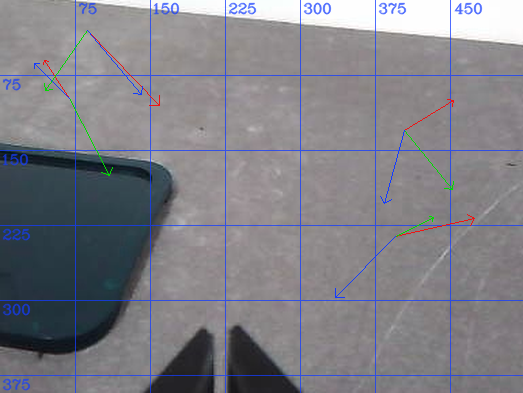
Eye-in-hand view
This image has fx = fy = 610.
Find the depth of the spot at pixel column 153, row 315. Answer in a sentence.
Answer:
The camera depth at the spot at pixel column 153, row 315 is 291 millimeters.
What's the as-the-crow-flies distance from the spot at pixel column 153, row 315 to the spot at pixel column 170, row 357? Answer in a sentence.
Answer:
From the spot at pixel column 153, row 315 to the spot at pixel column 170, row 357 it is 27 millimeters.
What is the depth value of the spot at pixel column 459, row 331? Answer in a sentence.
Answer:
The depth of the spot at pixel column 459, row 331 is 305 millimeters.
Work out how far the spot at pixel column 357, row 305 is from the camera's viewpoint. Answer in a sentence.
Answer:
The camera depth at the spot at pixel column 357, row 305 is 313 millimeters.
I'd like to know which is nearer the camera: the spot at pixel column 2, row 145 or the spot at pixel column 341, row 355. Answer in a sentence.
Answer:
Checking the spot at pixel column 2, row 145 against the spot at pixel column 341, row 355, the one with less depth is the spot at pixel column 341, row 355.
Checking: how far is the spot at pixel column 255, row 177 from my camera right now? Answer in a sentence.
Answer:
Along the camera's viewing axis, the spot at pixel column 255, row 177 is 410 millimeters out.
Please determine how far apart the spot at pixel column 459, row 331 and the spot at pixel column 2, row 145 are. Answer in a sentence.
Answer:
The distance of the spot at pixel column 459, row 331 from the spot at pixel column 2, row 145 is about 304 millimeters.
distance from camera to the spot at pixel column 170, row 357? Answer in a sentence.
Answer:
From the viewpoint of this photo, the spot at pixel column 170, row 357 is 271 millimeters away.
